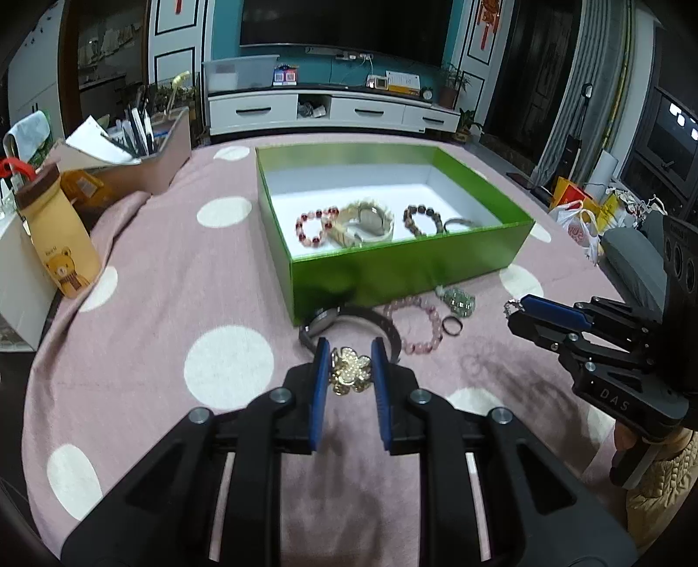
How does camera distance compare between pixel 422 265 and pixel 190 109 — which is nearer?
pixel 422 265

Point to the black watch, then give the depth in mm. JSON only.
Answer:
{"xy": [349, 325], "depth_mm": 218}

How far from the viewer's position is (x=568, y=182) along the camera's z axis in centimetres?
112.8

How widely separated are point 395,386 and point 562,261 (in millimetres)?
428

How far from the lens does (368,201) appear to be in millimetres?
277

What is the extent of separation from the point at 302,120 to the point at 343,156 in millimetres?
1626

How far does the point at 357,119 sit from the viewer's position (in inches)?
68.76

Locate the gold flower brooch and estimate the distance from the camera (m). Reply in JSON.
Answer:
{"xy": [350, 370], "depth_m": 0.114}

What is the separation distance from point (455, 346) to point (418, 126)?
2.22 m

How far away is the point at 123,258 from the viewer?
228 millimetres

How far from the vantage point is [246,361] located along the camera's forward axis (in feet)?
0.60

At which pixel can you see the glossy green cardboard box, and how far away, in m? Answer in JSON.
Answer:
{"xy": [410, 266], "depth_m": 0.207}

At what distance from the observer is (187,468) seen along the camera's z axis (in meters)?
0.04

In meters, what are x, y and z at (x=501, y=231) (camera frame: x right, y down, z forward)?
(0.147, -0.044, 0.227)

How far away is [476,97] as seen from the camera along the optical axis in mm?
2093

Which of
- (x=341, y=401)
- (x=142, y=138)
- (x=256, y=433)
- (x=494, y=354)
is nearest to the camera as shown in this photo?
(x=256, y=433)

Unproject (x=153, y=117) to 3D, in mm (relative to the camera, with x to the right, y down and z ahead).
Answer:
(-373, -304, 340)

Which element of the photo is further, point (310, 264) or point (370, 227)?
point (370, 227)

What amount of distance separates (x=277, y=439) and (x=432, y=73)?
2.70m

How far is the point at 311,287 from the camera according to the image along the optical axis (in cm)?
18.0
